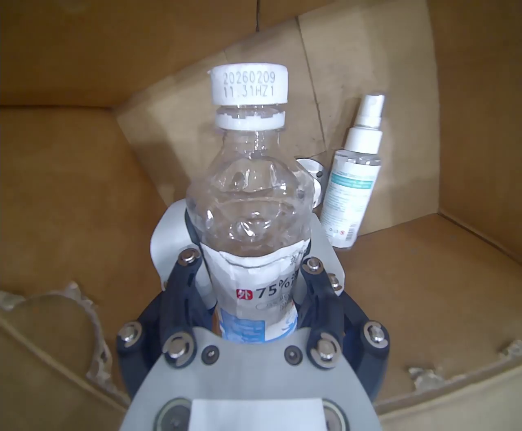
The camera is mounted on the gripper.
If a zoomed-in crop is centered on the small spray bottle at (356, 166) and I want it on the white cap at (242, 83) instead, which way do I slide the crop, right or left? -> Left
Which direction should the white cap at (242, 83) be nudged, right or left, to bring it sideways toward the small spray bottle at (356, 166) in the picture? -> Right
